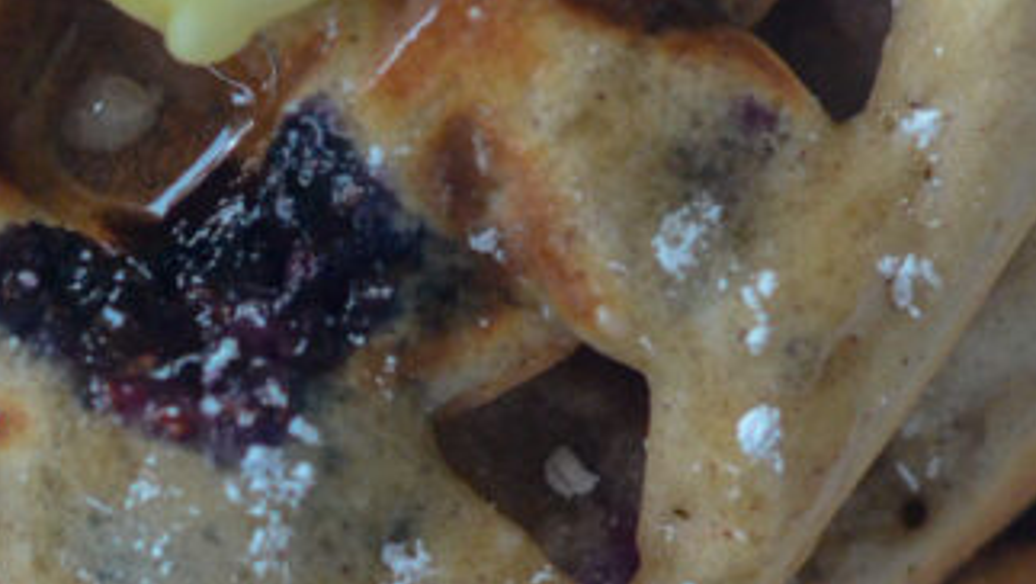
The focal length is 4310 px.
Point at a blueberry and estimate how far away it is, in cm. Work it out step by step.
Pixel: (219, 293)
Edges: (17, 341), (415, 226)
Size in the image = sqrt((415 - 17)^2 + (341 - 226)^2) = 414 px
True size: about 2.2 cm
Depth = focal length * true size / size in the image = 4310 * 2.2 / 414 = 22.9 cm
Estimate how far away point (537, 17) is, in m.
0.223
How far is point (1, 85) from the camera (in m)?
0.235
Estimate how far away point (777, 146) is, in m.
0.224
